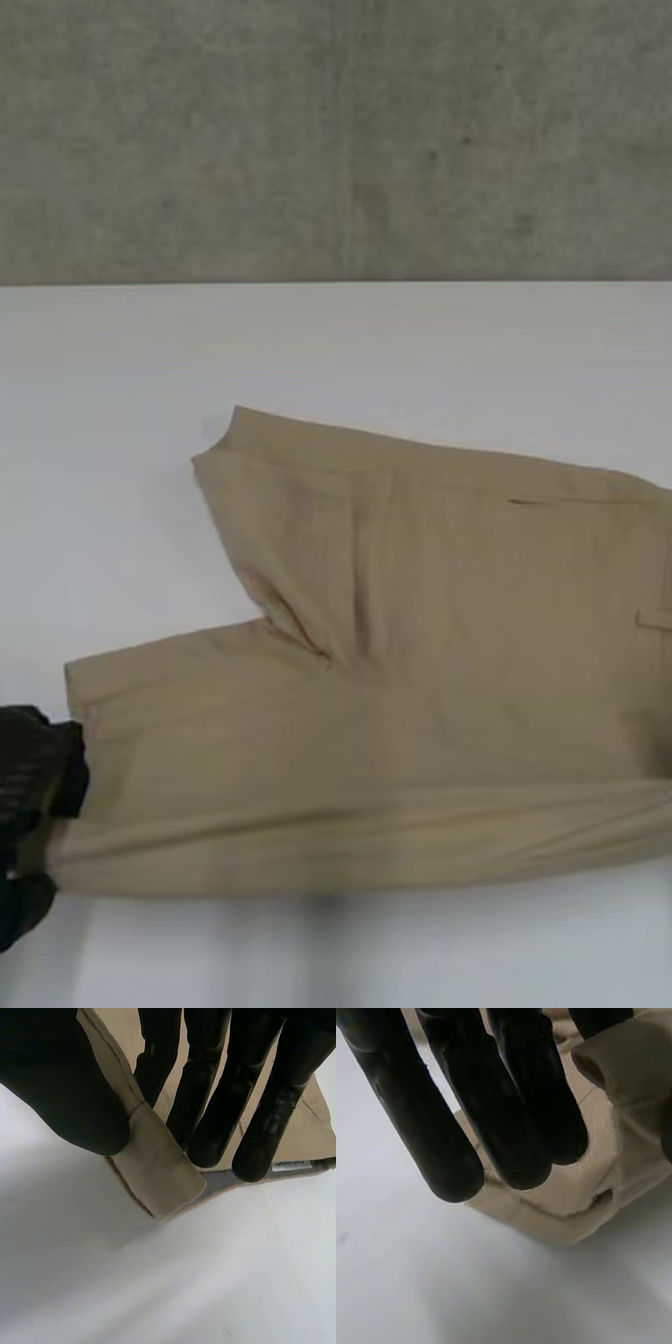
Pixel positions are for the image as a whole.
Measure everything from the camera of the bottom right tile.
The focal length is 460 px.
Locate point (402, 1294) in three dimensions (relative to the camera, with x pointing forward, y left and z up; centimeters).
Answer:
(25.8, 5.4, -6.5)

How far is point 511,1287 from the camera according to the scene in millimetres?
236

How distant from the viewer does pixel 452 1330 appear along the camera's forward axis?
0.762 ft

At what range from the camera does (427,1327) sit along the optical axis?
0.24 m

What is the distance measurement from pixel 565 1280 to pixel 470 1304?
0.166ft

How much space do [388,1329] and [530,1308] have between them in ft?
0.25

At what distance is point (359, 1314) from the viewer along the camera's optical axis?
260mm

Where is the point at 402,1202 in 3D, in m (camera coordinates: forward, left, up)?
(0.309, 0.064, -0.017)

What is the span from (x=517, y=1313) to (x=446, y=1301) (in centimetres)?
4.1

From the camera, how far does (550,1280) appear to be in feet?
0.76

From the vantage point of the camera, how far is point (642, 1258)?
220mm

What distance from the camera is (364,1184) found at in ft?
1.11

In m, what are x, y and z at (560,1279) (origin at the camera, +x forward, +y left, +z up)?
(0.228, -0.029, -0.052)

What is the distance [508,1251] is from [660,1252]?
0.08 metres

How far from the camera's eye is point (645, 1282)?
0.693 feet

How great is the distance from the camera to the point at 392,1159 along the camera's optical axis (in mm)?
349

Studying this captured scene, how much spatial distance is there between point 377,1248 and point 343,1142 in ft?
0.44

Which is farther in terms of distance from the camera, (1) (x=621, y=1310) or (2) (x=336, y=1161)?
(2) (x=336, y=1161)

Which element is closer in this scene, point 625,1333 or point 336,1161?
point 625,1333

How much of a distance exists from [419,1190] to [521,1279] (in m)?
0.11
